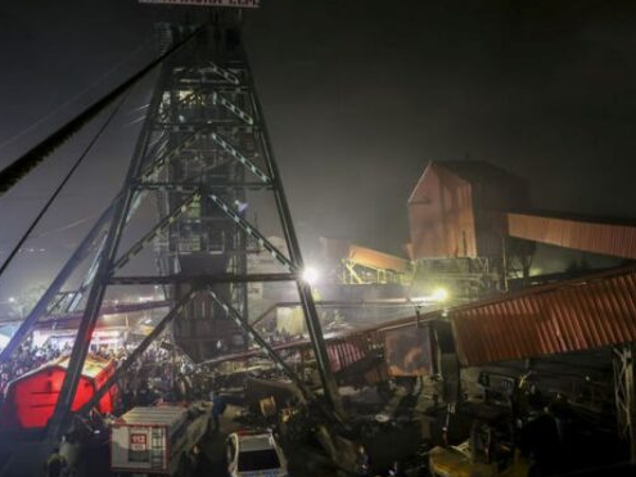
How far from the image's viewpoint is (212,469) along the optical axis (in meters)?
13.1

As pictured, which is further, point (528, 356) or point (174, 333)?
point (174, 333)

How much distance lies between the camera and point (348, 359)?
17.7 m

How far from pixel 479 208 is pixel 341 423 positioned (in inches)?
1024

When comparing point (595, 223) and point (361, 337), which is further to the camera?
point (595, 223)

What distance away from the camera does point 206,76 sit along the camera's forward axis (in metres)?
14.7

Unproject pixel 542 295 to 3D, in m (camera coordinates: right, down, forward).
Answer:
(6.17, 1.58, 12.62)

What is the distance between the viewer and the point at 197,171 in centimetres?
2377

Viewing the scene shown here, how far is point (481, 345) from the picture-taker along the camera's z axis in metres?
13.1

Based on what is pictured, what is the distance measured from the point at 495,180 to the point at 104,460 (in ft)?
108

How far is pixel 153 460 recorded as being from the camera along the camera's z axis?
12.0 m

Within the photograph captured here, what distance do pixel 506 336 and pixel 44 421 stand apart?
16522 mm

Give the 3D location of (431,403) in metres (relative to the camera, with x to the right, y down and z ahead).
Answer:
(4.98, 7.40, 19.80)

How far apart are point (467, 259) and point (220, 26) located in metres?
26.6

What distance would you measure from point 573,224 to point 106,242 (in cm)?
2309

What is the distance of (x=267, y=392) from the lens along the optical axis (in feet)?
61.4

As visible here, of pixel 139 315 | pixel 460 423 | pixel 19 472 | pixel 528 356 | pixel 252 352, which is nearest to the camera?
pixel 19 472

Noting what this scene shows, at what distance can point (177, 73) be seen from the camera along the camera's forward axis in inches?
535

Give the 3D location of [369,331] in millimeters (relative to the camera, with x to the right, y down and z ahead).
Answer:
(1971, 3693, 17302)

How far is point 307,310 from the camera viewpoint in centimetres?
1174

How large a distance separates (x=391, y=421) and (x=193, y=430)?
7609 millimetres

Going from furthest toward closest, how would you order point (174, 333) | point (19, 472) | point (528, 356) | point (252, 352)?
point (174, 333)
point (252, 352)
point (528, 356)
point (19, 472)

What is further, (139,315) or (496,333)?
(139,315)
